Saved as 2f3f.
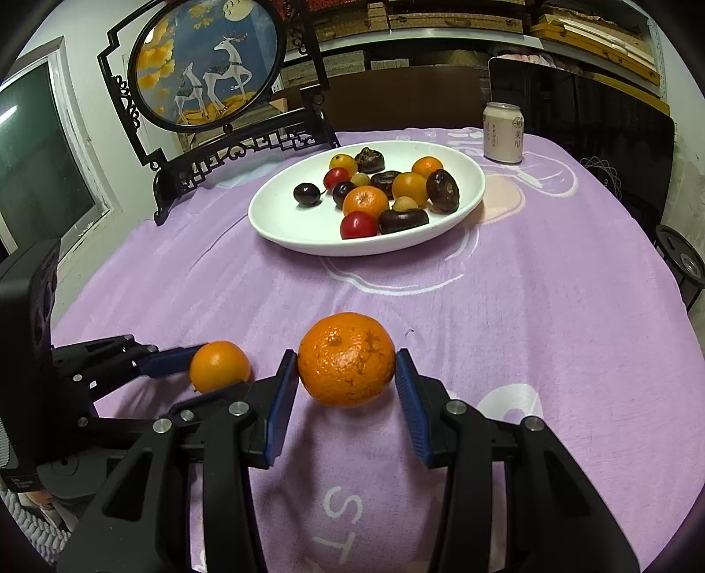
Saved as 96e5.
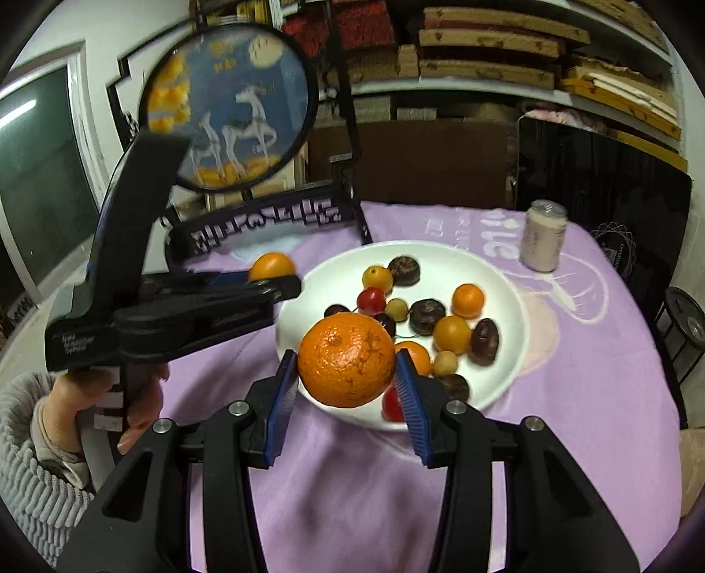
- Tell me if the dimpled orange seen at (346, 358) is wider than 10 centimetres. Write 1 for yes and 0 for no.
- 0
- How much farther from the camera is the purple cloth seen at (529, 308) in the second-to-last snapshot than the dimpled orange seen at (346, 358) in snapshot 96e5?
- 4.9 centimetres
